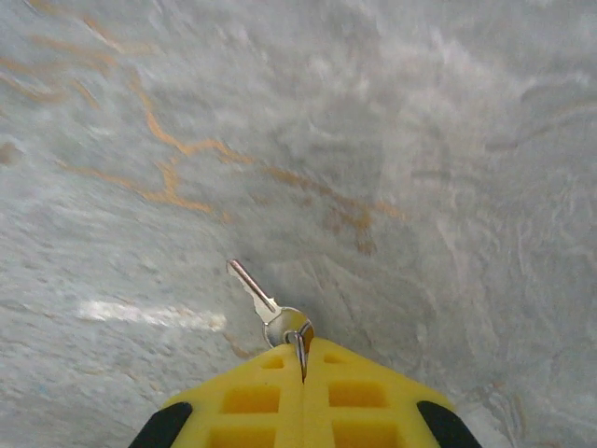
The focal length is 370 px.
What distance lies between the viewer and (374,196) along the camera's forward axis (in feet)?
0.308

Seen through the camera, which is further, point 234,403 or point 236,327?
point 236,327

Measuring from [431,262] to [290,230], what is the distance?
0.038m

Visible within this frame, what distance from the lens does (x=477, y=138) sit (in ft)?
0.294

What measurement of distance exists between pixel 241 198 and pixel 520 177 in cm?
7.1

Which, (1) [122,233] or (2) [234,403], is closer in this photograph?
(2) [234,403]

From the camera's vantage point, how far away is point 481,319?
9.8cm

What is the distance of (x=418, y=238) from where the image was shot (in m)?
0.095

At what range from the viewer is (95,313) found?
10.4 centimetres

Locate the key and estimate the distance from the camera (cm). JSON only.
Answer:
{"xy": [254, 291], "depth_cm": 10.0}

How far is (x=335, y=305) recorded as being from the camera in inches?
3.94

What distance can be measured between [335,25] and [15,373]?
0.133m

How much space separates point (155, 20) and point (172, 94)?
1.8cm

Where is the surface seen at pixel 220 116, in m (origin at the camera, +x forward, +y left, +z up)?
(0.092, 0.020, 0.027)

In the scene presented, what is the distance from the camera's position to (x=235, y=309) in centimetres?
10.2

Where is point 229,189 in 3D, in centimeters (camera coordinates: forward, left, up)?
(9.5, 1.8, 0.9)

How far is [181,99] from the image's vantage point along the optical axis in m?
0.092
